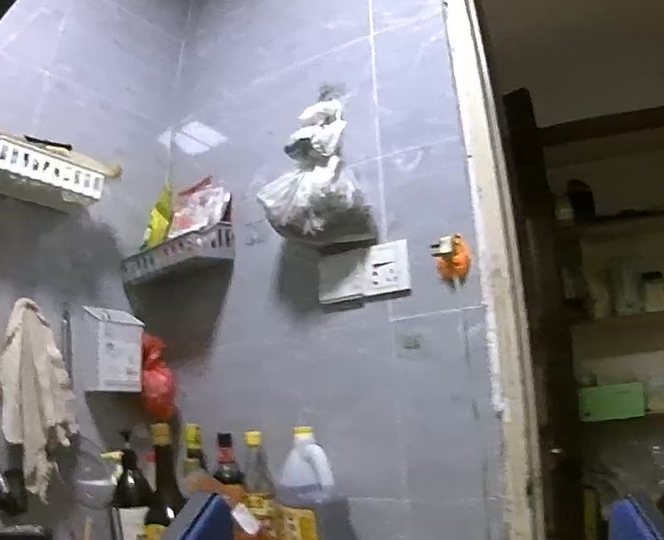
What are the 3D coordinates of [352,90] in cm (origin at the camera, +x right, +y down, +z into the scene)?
(3.1, -36.0, 101.0)

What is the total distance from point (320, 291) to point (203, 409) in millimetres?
370

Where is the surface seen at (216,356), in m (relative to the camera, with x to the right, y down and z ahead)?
(-0.240, 0.171, 1.055)

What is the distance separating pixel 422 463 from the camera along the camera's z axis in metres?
0.78

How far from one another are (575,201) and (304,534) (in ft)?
5.67

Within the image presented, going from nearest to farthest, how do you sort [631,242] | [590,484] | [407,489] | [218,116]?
1. [407,489]
2. [218,116]
3. [590,484]
4. [631,242]

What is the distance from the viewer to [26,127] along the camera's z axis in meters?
0.94

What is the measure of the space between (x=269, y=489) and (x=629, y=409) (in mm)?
1343

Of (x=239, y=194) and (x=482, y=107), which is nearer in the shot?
(x=482, y=107)

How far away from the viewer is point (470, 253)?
0.81 m

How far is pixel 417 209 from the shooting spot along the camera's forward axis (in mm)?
879

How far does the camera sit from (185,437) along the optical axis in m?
1.06

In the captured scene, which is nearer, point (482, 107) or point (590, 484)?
point (482, 107)

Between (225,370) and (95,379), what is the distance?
26.7 centimetres

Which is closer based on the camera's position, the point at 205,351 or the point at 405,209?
the point at 405,209

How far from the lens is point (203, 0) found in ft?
4.61

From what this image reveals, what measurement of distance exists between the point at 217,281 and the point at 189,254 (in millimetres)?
117

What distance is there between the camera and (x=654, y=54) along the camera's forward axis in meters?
1.67

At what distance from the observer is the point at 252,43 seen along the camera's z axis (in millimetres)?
1214

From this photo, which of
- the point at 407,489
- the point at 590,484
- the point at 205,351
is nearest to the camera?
the point at 407,489

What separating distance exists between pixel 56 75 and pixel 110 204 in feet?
1.11

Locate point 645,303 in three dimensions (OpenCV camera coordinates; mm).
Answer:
(1187, 97, 1740)

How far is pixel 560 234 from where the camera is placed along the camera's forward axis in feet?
6.28
